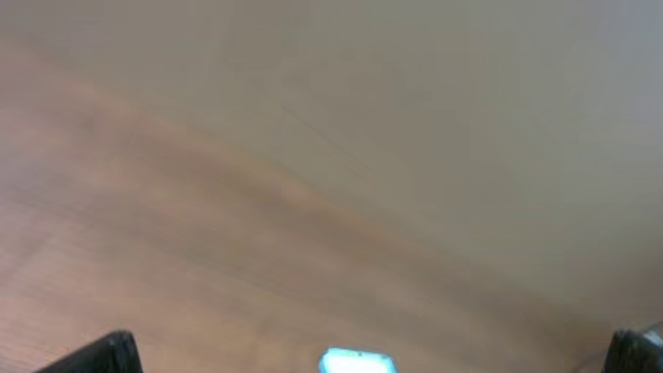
Q: Find the depth of the spot at column 423, row 204. (Unit: meters) Round it.
A: 0.68
Q: Tell me the distance from the camera to the spot at column 360, row 164. (Unit: meters) Round it.
A: 0.65
Q: Compute the depth of the spot at column 108, row 131 in camera coordinates. (Unit: meters) Round it.
A: 0.51
Q: With the spot at column 305, row 248 as zero, what's the depth of the spot at column 336, row 198? (Unit: meters) Round it.
A: 0.15
Q: Estimate depth: the spot at column 308, row 305. (Unit: meters) Round it.
A: 0.44
